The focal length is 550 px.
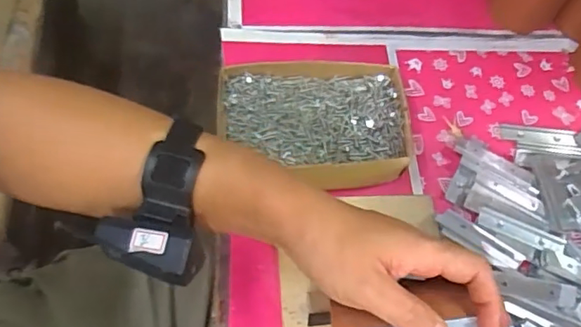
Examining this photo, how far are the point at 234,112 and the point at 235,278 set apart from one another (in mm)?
141

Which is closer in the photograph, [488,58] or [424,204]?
[424,204]

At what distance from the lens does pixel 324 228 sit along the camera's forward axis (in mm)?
360

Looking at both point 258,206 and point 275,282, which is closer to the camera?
point 258,206

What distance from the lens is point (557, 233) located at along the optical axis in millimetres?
495

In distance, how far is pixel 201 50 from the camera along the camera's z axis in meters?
1.44

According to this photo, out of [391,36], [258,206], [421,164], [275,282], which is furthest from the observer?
[391,36]

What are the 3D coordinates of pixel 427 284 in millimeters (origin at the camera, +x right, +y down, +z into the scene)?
(95, 83, 386)

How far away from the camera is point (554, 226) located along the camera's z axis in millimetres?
499

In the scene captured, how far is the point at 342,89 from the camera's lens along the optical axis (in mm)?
531

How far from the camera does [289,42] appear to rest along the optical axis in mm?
590

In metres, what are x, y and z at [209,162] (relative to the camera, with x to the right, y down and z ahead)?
(-0.055, -0.001, 0.377)

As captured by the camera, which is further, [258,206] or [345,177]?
[345,177]

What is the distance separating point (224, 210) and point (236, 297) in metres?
0.12

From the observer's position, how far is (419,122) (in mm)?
562

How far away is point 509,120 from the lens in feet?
1.86

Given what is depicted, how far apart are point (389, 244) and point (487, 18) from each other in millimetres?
382

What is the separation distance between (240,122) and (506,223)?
0.26 metres

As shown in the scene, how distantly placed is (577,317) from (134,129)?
38.3 centimetres

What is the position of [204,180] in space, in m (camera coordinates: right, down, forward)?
(-0.058, 0.011, 0.377)

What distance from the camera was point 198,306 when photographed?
0.57 meters

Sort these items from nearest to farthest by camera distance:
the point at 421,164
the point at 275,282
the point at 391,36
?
the point at 275,282 → the point at 421,164 → the point at 391,36

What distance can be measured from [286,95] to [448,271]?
0.23m
